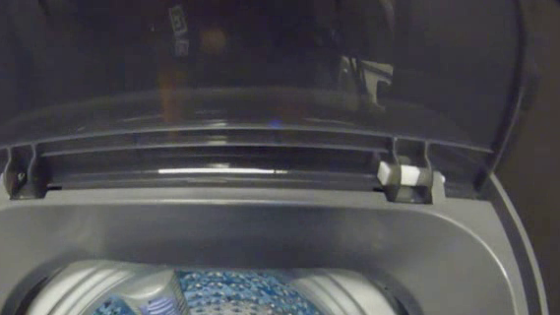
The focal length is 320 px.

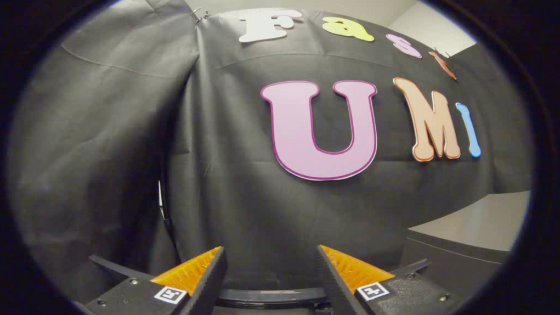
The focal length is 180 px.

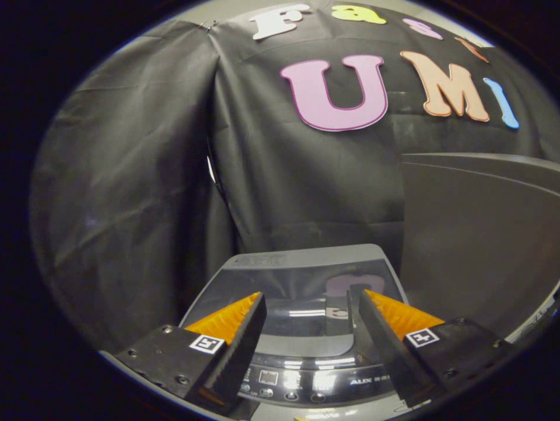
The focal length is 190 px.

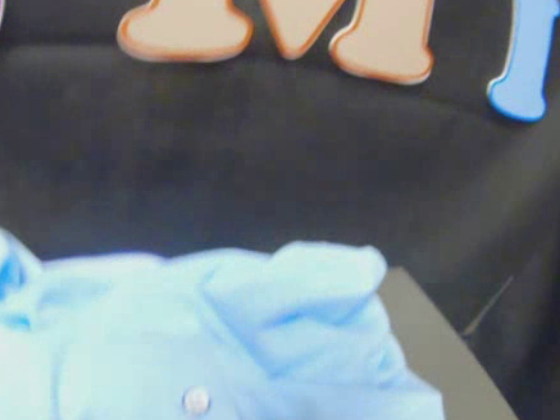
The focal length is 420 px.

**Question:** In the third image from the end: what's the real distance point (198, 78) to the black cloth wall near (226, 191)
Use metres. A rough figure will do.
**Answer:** 0.41m

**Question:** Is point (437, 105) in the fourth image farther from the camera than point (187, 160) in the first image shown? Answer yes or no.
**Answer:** yes

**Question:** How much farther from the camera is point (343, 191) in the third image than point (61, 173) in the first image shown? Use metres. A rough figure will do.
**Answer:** 0.36m

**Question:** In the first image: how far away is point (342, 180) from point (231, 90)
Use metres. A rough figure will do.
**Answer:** 0.07m

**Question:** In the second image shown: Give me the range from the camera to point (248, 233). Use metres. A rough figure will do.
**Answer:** 0.41m

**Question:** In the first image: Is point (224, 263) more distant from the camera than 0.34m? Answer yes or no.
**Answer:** no

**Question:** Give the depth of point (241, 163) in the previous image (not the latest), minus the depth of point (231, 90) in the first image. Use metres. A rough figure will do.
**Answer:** 0.39m

